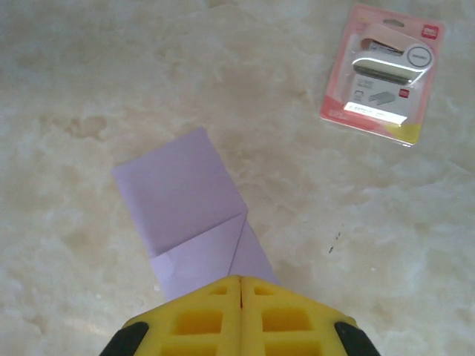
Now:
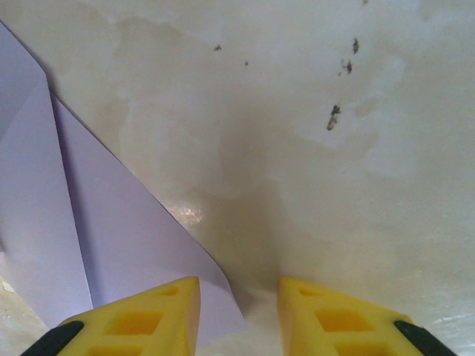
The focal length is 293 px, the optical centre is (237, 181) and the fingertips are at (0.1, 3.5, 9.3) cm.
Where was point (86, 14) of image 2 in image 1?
[267, 198]
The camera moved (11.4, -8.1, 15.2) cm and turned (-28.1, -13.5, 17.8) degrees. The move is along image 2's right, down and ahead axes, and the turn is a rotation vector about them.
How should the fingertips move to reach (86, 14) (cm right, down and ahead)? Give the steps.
Same point in image 1: (267, 198)
Lens distortion: small
Without the rotation = (267, 198) rotated by (28.1, 13.5, -17.8) degrees = (327, 19)
Disparity in x = 327 - 86 = 241 px
Pixels from centre = 327 - 237 = 90 px
Depth = (focal length × move right - pixels from centre × move ahead) / disparity = (293 × 11.4 - 90 × 15.2) / 241 = (3340.2 - 1368) / 241 = 1972.2 / 241 = 8.2 cm
Right of the camera = (x - centre x) × depth / focal length = (86 - 237) × 8.2 / 293 = -4.2 cm
Down from the camera = (y - centre y) × depth / focal length = (14 - 181) × 8.2 / 293 = -4.7 cm
Offset = (right, down, depth) - fingertips = (-4.2, -4.7, 8.2) - (0.1, 3.5, 9.3) = (-4.3, -8.2, -1.1) cm
Would the fingertips close on that exact spot? no
